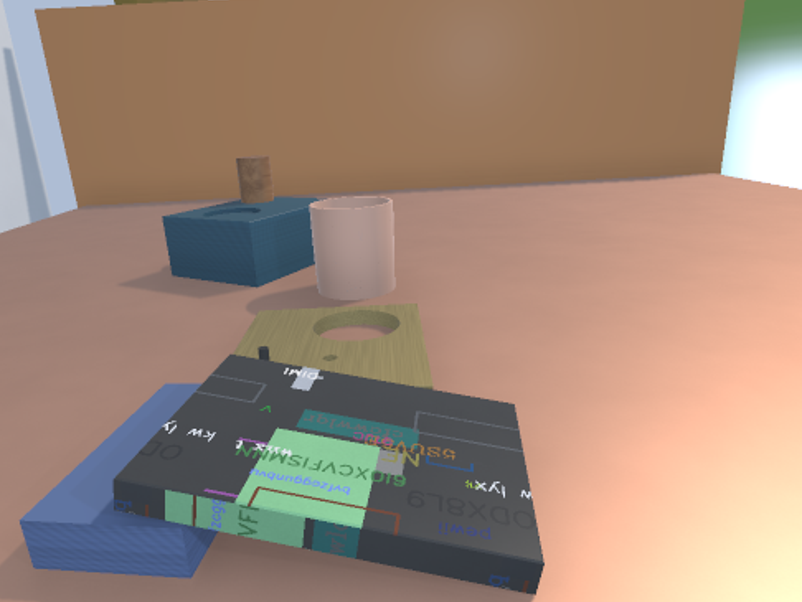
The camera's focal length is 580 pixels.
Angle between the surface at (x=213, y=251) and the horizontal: 90 degrees
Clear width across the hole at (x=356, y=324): 2in
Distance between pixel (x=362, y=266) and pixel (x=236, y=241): 4in
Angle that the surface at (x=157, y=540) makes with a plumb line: 0 degrees
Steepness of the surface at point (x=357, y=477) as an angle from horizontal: 10 degrees
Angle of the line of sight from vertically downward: 72 degrees
